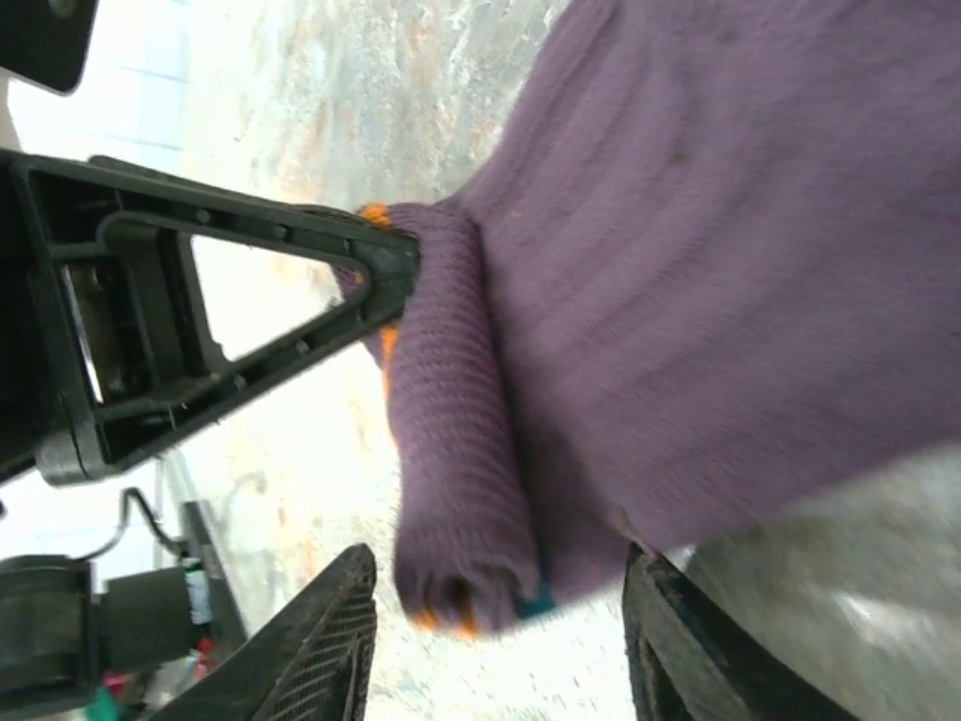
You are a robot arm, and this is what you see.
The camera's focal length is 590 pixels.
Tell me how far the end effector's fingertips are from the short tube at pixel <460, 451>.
22 mm
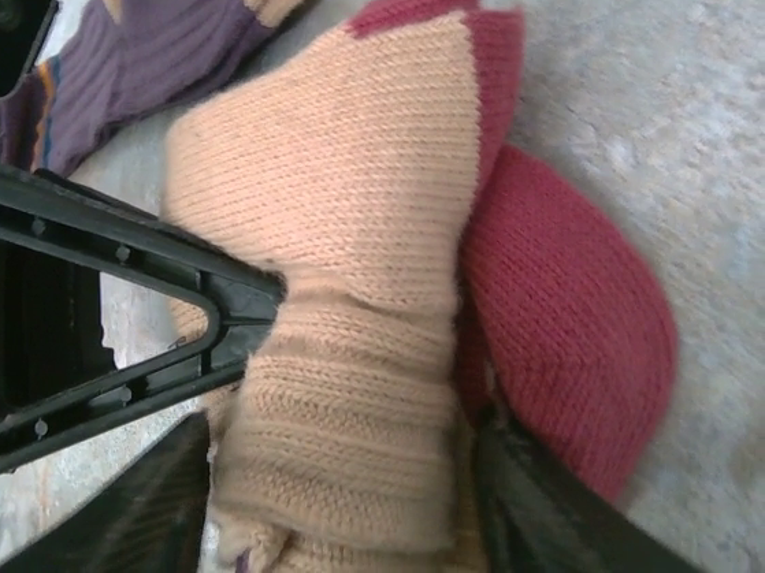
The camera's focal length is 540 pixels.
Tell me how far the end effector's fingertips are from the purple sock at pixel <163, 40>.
186 mm
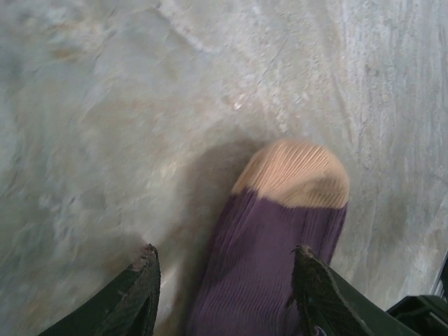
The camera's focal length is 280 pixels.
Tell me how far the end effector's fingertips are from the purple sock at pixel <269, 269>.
37 mm
